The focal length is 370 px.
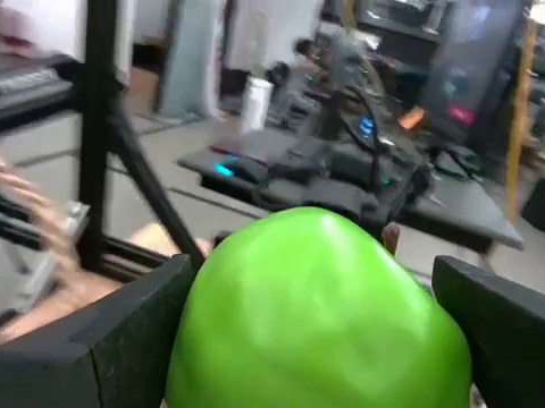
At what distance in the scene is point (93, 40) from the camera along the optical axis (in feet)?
1.40

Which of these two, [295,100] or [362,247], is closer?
[362,247]

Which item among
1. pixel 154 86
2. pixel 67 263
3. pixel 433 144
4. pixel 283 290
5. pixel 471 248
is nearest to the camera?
pixel 283 290

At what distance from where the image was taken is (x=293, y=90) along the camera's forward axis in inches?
144.52

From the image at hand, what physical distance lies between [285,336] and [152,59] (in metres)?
4.68

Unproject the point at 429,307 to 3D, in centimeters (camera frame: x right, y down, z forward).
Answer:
(3.8, 2.5, 8.7)

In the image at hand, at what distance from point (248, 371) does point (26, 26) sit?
506.2 centimetres

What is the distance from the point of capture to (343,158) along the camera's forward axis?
0.35 meters

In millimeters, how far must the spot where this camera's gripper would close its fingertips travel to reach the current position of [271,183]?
783

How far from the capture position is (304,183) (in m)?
0.93

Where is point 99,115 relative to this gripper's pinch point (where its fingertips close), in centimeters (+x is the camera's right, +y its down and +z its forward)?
(-22.8, -12.9, 35.0)

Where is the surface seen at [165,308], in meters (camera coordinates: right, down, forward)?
(-0.025, 0.025, 0.087)

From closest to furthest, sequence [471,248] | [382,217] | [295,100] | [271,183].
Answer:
[382,217]
[471,248]
[271,183]
[295,100]

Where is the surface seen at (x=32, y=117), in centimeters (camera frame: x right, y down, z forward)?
(-37.6, -13.6, 58.0)

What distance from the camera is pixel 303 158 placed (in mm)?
1039

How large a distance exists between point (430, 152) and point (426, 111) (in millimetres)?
210

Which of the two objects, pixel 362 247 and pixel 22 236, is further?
pixel 22 236

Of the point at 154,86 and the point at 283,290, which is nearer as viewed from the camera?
the point at 283,290

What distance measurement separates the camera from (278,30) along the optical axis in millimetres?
4665

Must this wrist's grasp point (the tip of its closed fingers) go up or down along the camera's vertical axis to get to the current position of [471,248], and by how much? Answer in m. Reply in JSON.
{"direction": "down", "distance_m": 0.075}

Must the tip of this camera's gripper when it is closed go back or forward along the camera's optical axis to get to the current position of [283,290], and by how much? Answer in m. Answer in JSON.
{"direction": "back", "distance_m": 0.023}

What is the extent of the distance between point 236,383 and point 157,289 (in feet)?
0.09

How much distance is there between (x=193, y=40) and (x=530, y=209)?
4.33m

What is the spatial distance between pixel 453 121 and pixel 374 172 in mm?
521

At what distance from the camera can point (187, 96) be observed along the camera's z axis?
165.82 inches

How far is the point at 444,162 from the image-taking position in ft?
3.64

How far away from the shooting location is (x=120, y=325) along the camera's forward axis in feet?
0.22
